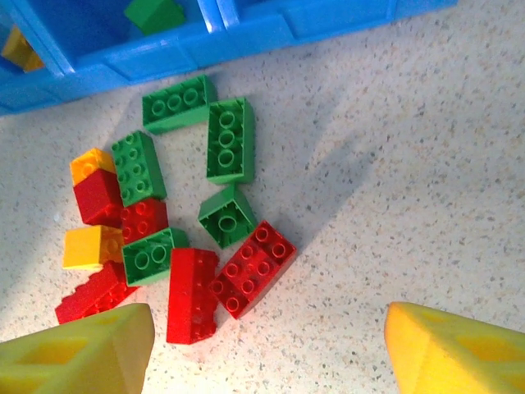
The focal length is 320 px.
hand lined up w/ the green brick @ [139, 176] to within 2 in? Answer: no
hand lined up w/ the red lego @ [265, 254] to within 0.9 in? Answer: no
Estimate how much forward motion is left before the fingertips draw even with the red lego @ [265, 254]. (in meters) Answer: 0.111 m in the pointing direction.
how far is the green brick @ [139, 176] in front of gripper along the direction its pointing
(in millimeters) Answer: Close to 181 mm.
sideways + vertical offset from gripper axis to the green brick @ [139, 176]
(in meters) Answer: Move the gripper 0.106 m left and 0.028 m down.
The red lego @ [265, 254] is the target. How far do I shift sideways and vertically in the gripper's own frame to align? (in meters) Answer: Aligning the claw with the red lego @ [265, 254] in the gripper's own frame takes 0.001 m left and 0.058 m down.
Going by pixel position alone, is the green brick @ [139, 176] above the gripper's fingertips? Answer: Yes.
